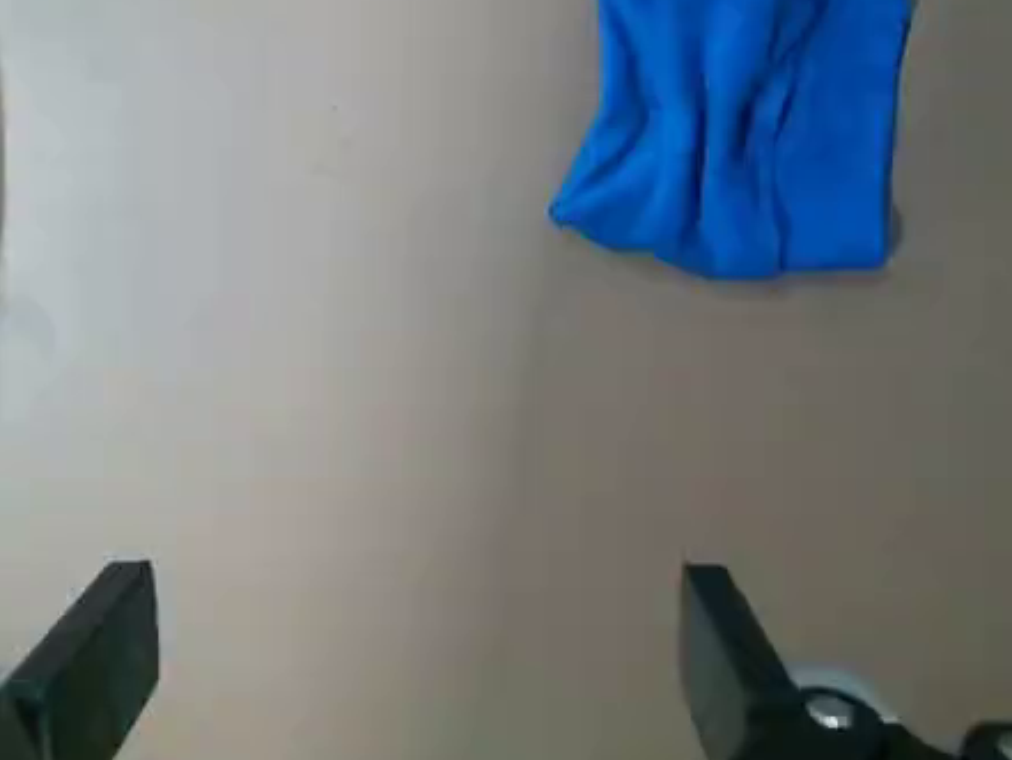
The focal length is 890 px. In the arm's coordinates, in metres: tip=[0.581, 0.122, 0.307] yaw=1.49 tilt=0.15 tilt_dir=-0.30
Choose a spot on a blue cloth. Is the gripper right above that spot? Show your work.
Blue cloth: at (737, 148)
Spot straight below the gripper: (478, 212)
Error right in the image ≈ 0.123 m
Error up in the image ≈ 0.035 m
Image right, in the arm's axes = (cos(yaw), sin(yaw)) = (cos(1.49), sin(1.49)) = (0.081, 0.997)
Image up, in the arm's axes = (-sin(yaw), cos(yaw)) = (-0.997, 0.081)
Move = error right · image right + error up · image up = 0.123 · (0.081, 0.997) + 0.035 · (-0.997, 0.081) = (-0.025, 0.125) m
Target = tip + move = (0.581, 0.122) + (-0.025, 0.125) = (0.556, 0.247) m
Length of the move = √((-0.025)² + 0.125²) = 0.127 m
Lined up (within 0.02 m)? 0.127 ≥ 0.02, so no
